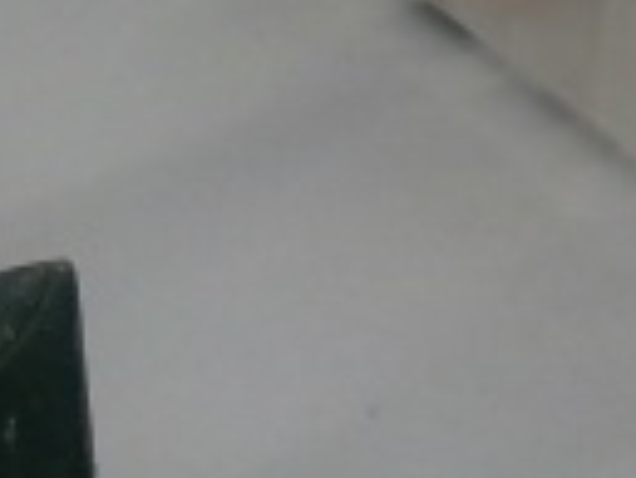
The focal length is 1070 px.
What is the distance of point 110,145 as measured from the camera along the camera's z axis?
0.243 meters

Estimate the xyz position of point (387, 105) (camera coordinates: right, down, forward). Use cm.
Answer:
(1.6, -3.0, 24.1)

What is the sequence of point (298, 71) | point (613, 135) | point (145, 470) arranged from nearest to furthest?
point (145, 470) → point (613, 135) → point (298, 71)

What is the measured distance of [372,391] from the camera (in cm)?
18.5

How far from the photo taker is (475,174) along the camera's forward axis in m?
0.221

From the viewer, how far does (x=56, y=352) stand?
9.6 cm

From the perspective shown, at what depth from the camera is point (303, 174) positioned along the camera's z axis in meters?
0.228

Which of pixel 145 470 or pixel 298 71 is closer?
pixel 145 470

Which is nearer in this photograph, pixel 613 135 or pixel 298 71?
pixel 613 135

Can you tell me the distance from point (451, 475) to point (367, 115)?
0.312 feet

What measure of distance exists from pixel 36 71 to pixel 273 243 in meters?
0.089

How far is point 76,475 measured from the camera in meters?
0.100

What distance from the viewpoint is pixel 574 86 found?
0.717 feet

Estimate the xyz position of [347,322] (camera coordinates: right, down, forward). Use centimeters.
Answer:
(0.6, 1.5, 19.6)

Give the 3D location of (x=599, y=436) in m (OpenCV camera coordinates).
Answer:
(0.046, 0.032, 0.172)

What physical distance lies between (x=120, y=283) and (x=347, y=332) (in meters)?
0.047

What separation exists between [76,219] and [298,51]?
0.230ft

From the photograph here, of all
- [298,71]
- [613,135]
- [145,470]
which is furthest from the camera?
[298,71]

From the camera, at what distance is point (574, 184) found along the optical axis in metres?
0.215

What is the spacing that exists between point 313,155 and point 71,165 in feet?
0.174

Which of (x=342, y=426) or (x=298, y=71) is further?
(x=298, y=71)

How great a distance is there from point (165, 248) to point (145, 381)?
0.033 m

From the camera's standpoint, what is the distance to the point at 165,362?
7.69 inches
